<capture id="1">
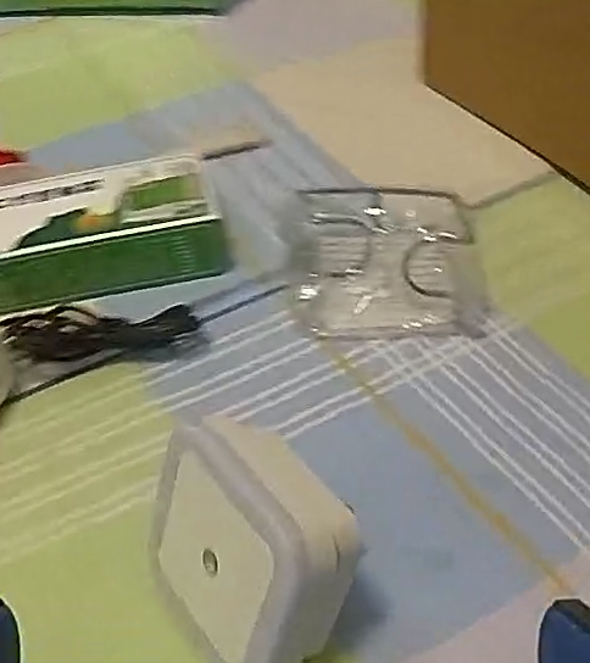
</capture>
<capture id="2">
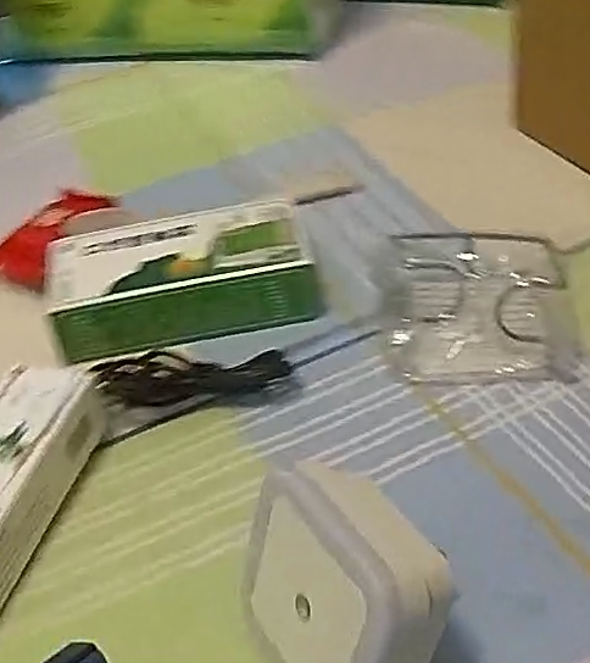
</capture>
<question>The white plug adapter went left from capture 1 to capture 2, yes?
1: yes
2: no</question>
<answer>2</answer>
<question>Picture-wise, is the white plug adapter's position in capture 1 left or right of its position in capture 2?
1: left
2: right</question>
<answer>1</answer>
